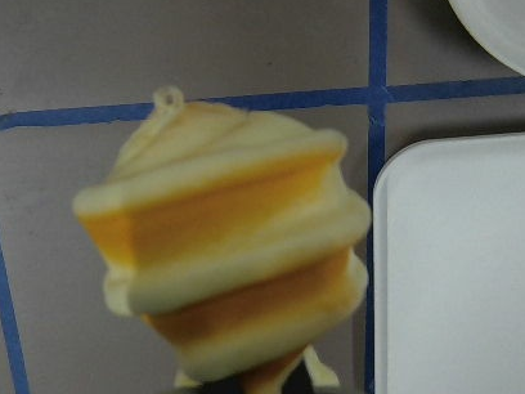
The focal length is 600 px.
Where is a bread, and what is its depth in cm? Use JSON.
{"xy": [228, 236], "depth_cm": 11.3}
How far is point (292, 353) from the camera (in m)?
0.134
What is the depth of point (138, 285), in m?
0.113
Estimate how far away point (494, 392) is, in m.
0.405
